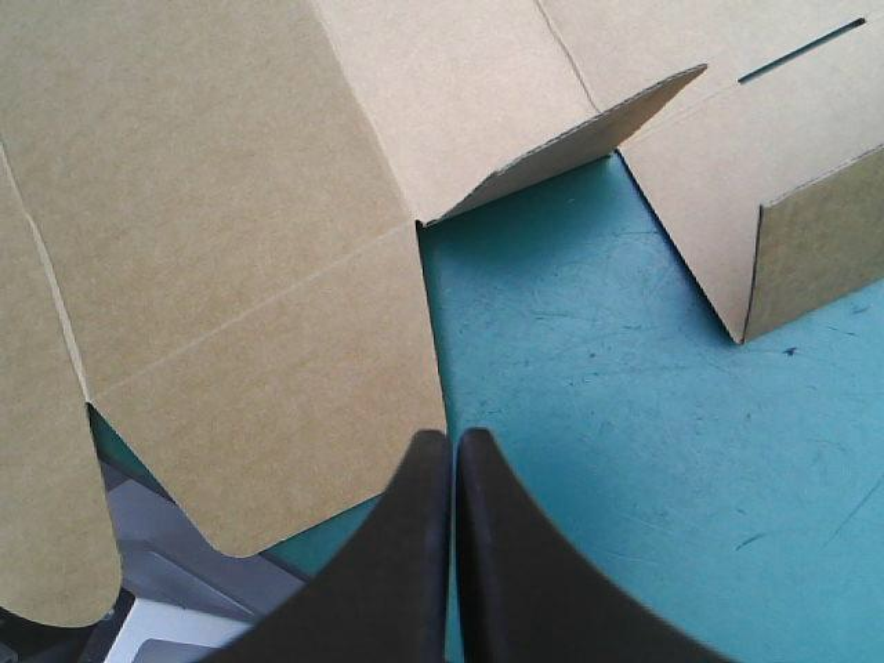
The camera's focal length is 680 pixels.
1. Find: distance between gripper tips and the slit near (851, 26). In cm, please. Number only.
30.6
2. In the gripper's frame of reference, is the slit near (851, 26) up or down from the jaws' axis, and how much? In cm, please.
up by 7.9
